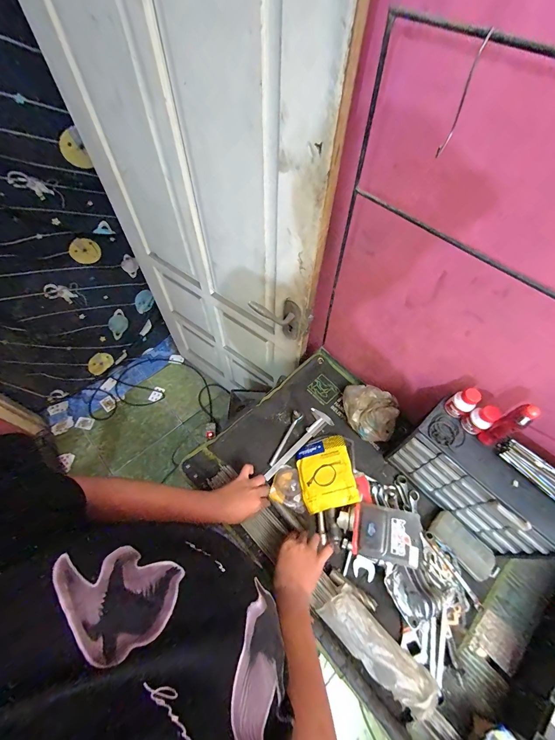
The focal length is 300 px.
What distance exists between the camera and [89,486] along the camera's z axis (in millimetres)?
434

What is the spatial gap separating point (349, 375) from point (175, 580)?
2.275ft

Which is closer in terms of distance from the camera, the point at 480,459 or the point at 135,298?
the point at 480,459

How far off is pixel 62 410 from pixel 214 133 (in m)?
1.54

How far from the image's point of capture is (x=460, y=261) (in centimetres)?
50.1

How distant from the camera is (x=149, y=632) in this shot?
9.77 inches

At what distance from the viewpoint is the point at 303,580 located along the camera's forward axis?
0.54 metres

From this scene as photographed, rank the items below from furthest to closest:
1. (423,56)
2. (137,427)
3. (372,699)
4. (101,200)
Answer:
(137,427)
(101,200)
(372,699)
(423,56)

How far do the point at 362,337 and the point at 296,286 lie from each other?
0.23 meters

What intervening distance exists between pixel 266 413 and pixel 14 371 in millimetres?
1291

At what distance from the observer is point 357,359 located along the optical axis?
0.87 meters

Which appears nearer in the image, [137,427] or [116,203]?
[116,203]

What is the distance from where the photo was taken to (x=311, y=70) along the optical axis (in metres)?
0.40

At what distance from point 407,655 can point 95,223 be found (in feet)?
5.65

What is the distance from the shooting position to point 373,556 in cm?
63.1

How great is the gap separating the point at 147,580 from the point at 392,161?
0.64 m

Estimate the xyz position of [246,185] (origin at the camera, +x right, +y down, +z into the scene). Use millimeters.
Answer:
(-69, -416, 688)

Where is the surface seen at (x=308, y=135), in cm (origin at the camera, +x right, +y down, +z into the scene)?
(4.7, -35.3, 45.9)

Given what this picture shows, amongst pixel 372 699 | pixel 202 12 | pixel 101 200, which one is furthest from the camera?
pixel 101 200

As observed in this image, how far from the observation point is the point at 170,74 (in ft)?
1.70

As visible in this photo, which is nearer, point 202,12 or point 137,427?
point 202,12

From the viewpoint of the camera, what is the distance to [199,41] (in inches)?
18.76

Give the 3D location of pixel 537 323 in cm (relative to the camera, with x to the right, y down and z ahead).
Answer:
(40.4, -7.2, 47.4)
